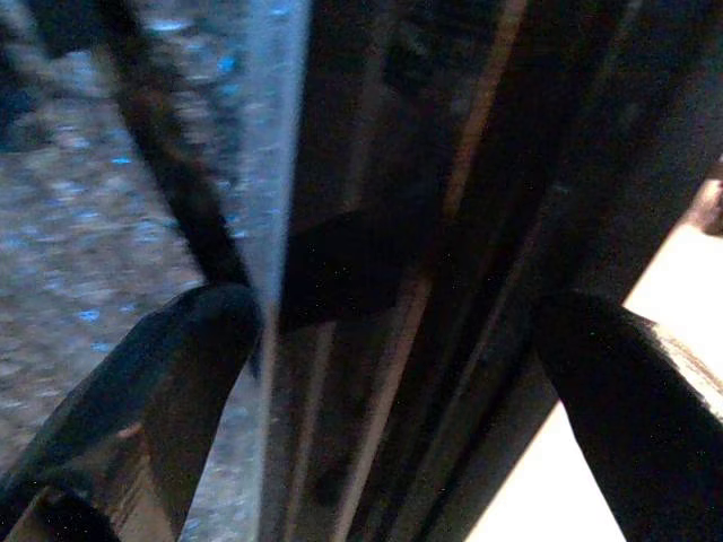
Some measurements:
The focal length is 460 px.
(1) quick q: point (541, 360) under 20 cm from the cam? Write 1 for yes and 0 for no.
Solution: 1
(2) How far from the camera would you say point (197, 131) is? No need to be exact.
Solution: 9 cm
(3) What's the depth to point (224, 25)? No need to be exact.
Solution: 7 cm
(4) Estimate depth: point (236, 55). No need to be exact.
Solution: 8 cm
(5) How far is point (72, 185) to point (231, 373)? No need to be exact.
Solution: 5 cm
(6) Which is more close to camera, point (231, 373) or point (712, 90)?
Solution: point (712, 90)
